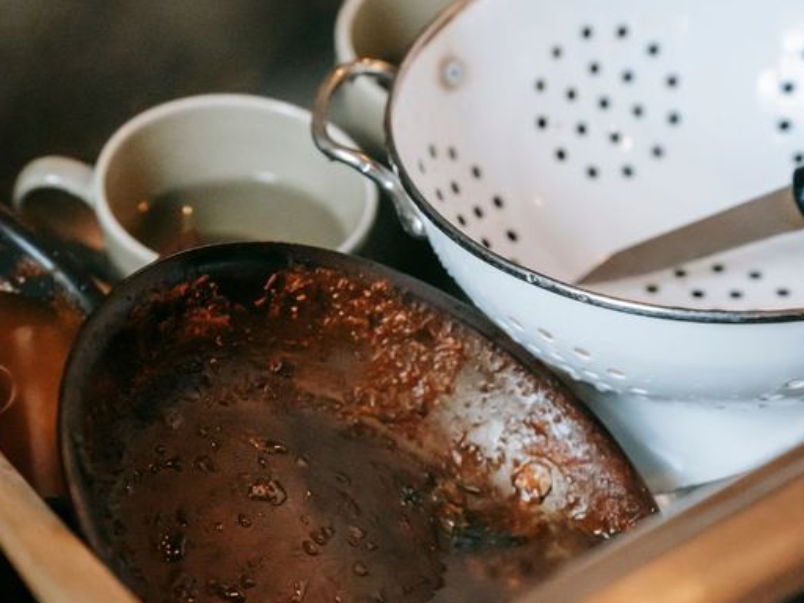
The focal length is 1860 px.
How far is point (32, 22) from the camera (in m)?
0.76
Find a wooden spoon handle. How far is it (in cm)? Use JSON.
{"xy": [66, 572], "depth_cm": 52.5}
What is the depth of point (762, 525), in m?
0.51
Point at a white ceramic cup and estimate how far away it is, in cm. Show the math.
Pixel: (211, 181)
Endpoints: (16, 181), (374, 187)
Size in pixels = sqrt((374 - 16)^2 + (187 - 181)^2) = 358 px
True size ≈ 15.3 cm
Depth = focal length * true size / size in pixels = 1860 * 15.3 / 358 = 79.5 cm
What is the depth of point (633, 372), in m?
0.63
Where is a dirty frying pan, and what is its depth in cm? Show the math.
Pixel: (319, 470)
Endpoints: (60, 418), (635, 522)
Size in pixels = sqrt((635 - 60)^2 + (522 - 418)^2) = 584 px
True size ≈ 20.0 cm
Depth = focal length * true size / size in pixels = 1860 * 20.0 / 584 = 63.7 cm
